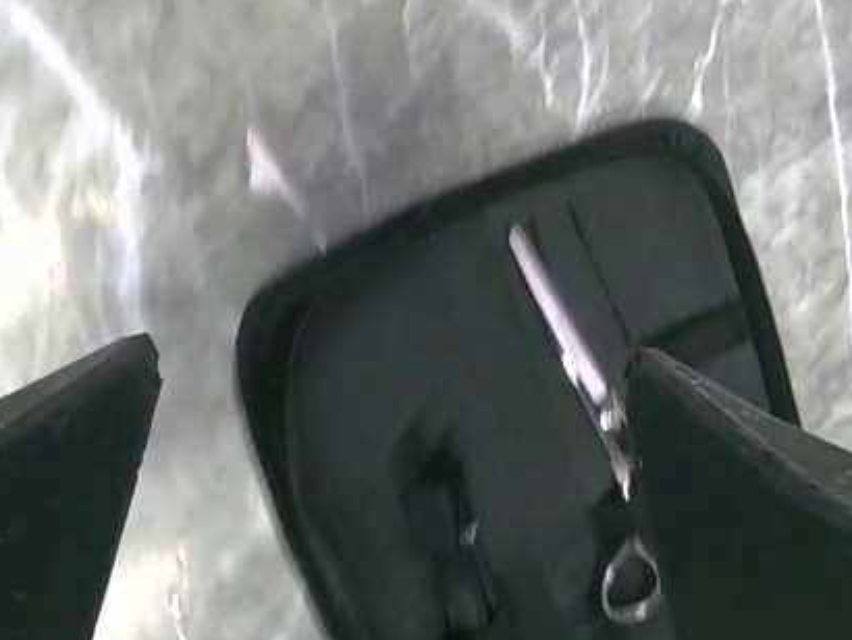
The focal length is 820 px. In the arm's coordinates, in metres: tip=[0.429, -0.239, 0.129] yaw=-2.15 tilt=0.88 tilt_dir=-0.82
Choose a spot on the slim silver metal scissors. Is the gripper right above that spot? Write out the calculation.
Slim silver metal scissors: at (603, 406)
Spot straight below the gripper: (308, 311)
Error right in the picture ≈ 0.105 m
Error up in the picture ≈ -0.036 m
Picture right, in the arm's axes = (cos(yaw), sin(yaw)) = (cos(-2.15), sin(-2.15)) = (-0.547, -0.837)
Picture up, in the arm's axes = (-sin(yaw), cos(yaw)) = (0.837, -0.547)
Move = error right × picture right + error up × picture up = 0.105 × (-0.547, -0.837) + (-0.036) × (0.837, -0.547) = (-0.088, -0.068) m
New position = tip + move = (0.429, -0.239) + (-0.088, -0.068) = (0.341, -0.307) m
Distance to move = √((-0.088)² + (-0.068)²) = 0.111 m
Lined up (within 0.02 m)? 0.111 ≥ 0.02, so no
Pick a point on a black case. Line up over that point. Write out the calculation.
Black case: at (400, 350)
Spot straight below the gripper: (308, 311)
Error right in the picture ≈ 0.030 m
Error up in the picture ≈ -0.013 m
Picture right, in the arm's axes = (cos(yaw), sin(yaw)) = (cos(-2.15), sin(-2.15)) = (-0.547, -0.837)
Picture up, in the arm's axes = (-sin(yaw), cos(yaw)) = (0.837, -0.547)
Move = error right × picture right + error up × picture up = 0.030 × (-0.547, -0.837) + (-0.013) × (0.837, -0.547) = (-0.027, -0.018) m
New position = tip + move = (0.429, -0.239) + (-0.027, -0.018) = (0.402, -0.257) m
Distance to move = √((-0.027)² + (-0.018)²) = 0.032 m
Lined up already (within 0.02 m)? 0.032 ≥ 0.02, so no
